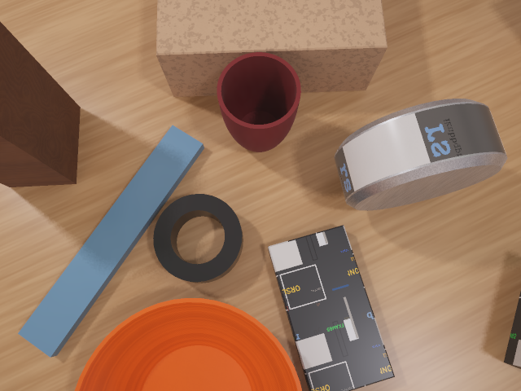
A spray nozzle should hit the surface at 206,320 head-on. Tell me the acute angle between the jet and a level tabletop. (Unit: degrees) 39
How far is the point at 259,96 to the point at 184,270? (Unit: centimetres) 12.0
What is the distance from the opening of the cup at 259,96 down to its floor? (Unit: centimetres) 5.5
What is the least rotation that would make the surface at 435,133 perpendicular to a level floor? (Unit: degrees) 84
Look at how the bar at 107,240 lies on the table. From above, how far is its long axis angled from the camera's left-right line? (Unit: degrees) 57
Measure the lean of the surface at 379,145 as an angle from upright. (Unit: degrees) 46
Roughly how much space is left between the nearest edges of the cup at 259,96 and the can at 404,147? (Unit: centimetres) 3.0
